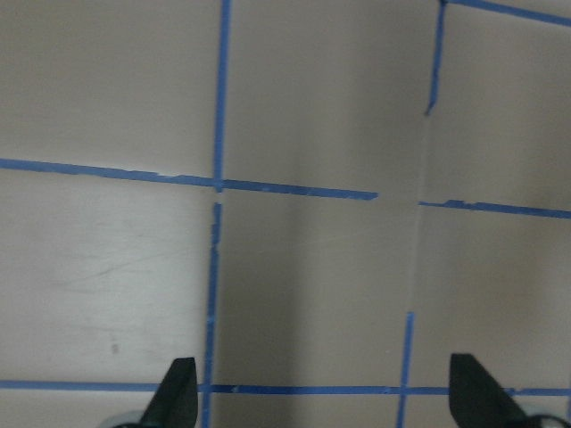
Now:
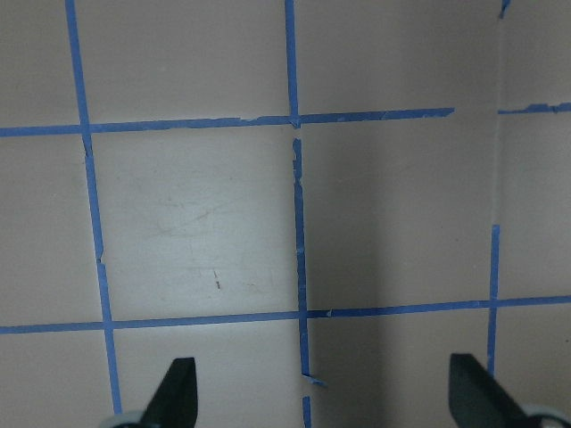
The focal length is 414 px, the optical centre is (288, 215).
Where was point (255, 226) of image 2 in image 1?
[163, 289]
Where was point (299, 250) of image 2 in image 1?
[209, 318]
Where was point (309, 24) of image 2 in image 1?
[243, 89]
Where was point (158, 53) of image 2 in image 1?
[78, 95]
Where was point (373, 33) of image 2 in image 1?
[307, 108]
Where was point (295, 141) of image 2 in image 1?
[216, 205]
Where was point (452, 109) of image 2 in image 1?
[376, 194]
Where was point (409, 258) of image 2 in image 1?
[322, 337]
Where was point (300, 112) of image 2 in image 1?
[224, 176]
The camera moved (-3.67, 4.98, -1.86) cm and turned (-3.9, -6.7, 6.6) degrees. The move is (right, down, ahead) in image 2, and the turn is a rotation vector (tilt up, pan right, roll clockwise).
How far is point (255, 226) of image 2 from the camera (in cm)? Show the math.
Same point in image 1: (163, 289)
Lens distortion: small
With the camera's turn undone = (163, 289) rotated by (3.9, 6.7, -6.6) degrees = (222, 269)
Disparity in y = 269 - 226 = 43 px
Pixels from centre = 269 - 215 = 54 px
Depth = (focal length × move down - pixels from centre × move ahead) / disparity = (414 × 4.98 - 54 × (-1.86)) / 43 = (2061.72 - (-100.44)) / 43 = 2162.16 / 43 = 50.3 cm
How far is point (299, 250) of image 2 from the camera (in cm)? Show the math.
Same point in image 1: (209, 318)
Lens distortion: small
With the camera's turn undone = (209, 318) rotated by (3.9, 6.7, -6.6) degrees = (269, 293)
Disparity in y = 293 - 250 = 43 px
Pixels from centre = 293 - 215 = 78 px
Depth = (focal length × move down - pixels from centre × move ahead) / disparity = (414 × 4.98 - 78 × (-1.86)) / 43 = (2061.72 - (-145.08)) / 43 = 2206.8 / 43 = 51.3 cm
